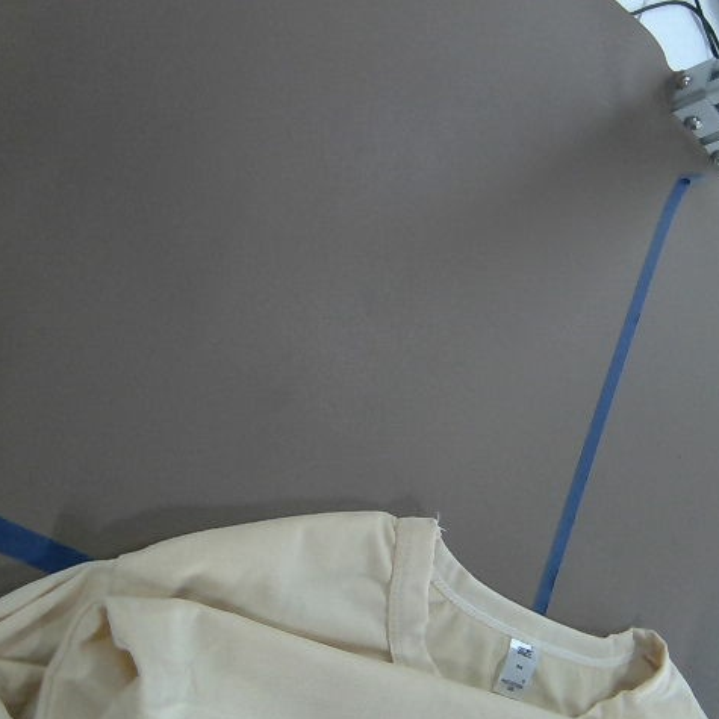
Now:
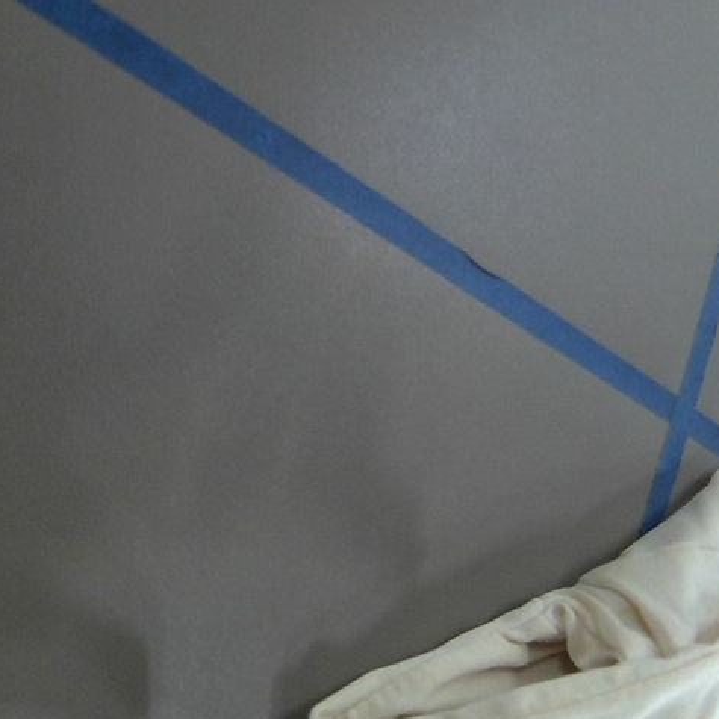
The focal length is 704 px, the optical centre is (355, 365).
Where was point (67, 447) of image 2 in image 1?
out of view
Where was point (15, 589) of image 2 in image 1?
out of view
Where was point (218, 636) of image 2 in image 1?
out of view
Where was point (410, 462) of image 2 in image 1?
out of view
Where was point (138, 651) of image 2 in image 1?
out of view
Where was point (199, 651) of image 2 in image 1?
out of view
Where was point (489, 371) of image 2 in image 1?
out of view
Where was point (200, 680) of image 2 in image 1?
out of view
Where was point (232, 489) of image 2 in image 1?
out of view
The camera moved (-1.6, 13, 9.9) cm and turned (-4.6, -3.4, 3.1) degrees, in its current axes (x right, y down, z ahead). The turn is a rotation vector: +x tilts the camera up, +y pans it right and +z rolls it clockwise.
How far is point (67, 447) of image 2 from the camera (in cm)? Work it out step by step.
In image 1: out of view, so can't triangulate
Depth by eye ≈ 14.4 cm
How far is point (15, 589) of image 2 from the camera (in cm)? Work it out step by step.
In image 1: out of view, so can't triangulate
Depth by eye ≈ 13.8 cm
